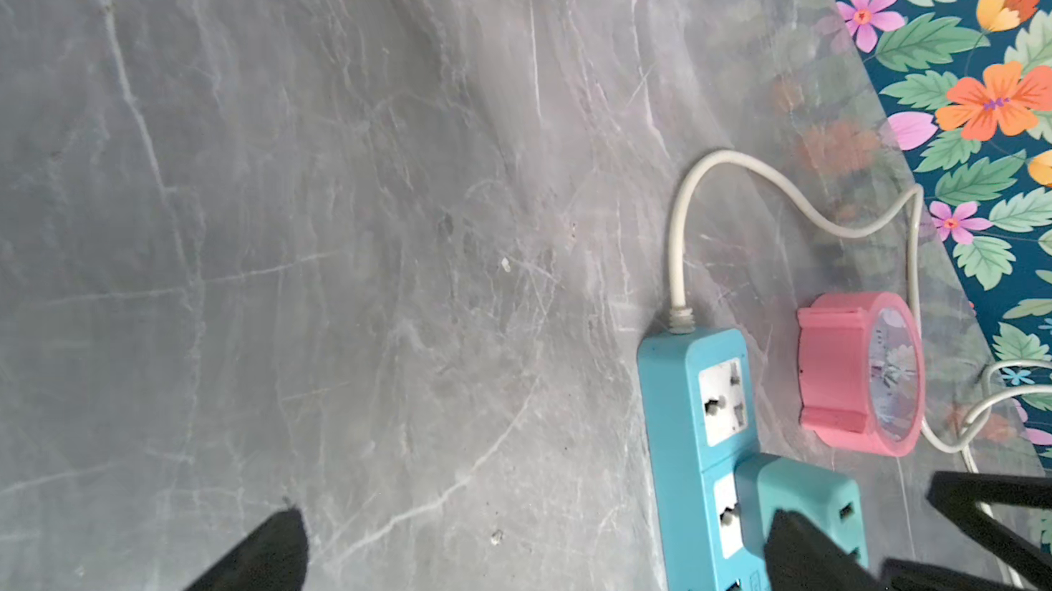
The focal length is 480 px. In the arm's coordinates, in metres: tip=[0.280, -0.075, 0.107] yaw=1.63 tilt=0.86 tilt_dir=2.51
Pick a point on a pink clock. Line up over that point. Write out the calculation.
Pink clock: at (862, 381)
Spot straight below the gripper: (387, 452)
Gap right in the picture ≈ 0.282 m
Gap up in the picture ≈ 0.012 m
Picture right, in the arm's axes = (cos(yaw), sin(yaw)) = (cos(1.63), sin(1.63)) = (-0.059, 0.998)
Picture up, in the arm's axes = (-sin(yaw), cos(yaw)) = (-0.998, -0.059)
Move = gap right × picture right + gap up × picture up = 0.282 × (-0.059, 0.998) + 0.012 × (-0.998, -0.059) = (-0.029, 0.281) m
New position = tip + move = (0.280, -0.075) + (-0.029, 0.281) = (0.251, 0.206) m
Length of the move = √((-0.029)² + 0.281²) = 0.282 m
Lined up before the move (within 0.02 m)? 0.282 ≥ 0.02, so no
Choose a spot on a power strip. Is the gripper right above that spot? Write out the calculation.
Power strip: at (723, 486)
Spot straight below the gripper: (387, 452)
Gap right in the picture ≈ 0.152 m
Gap up in the picture ≈ -0.028 m
Picture right, in the arm's axes = (cos(yaw), sin(yaw)) = (cos(1.63), sin(1.63)) = (-0.059, 0.998)
Picture up, in the arm's axes = (-sin(yaw), cos(yaw)) = (-0.998, -0.059)
Move = gap right × picture right + gap up × picture up = 0.152 × (-0.059, 0.998) + (-0.028) × (-0.998, -0.059) = (0.019, 0.153) m
New position = tip + move = (0.280, -0.075) + (0.019, 0.153) = (0.299, 0.078) m
Length of the move = √(0.019² + 0.153²) = 0.154 m
Lined up (within 0.02 m)? 0.154 ≥ 0.02, so no
